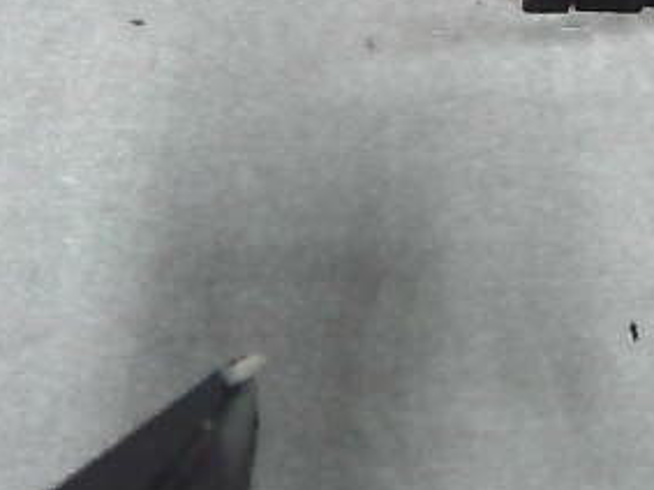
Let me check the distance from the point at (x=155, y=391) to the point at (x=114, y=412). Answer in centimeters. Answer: Approximately 1cm
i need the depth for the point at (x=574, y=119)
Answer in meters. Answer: Approximately 0.33m
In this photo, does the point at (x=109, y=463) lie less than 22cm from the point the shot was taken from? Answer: Yes
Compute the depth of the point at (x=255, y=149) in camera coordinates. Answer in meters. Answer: Approximately 0.32m
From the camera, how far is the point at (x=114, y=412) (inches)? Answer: Approximately 12in
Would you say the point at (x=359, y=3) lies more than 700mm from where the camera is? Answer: No
